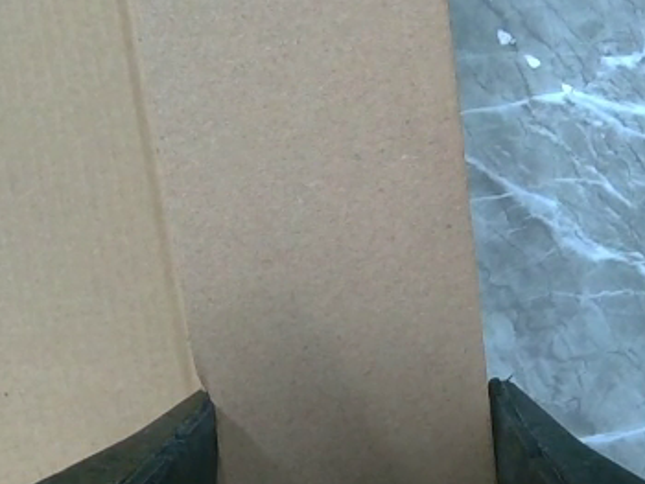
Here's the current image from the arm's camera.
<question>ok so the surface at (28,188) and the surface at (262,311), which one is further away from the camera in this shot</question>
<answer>surface at (28,188)</answer>
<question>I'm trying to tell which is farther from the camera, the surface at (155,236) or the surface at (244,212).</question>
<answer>surface at (155,236)</answer>
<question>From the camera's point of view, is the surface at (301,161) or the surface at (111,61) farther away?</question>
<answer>surface at (111,61)</answer>
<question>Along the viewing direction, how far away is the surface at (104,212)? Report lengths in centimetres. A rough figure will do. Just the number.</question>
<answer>20</answer>
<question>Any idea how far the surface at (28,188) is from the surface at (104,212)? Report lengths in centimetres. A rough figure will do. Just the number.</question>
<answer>2</answer>
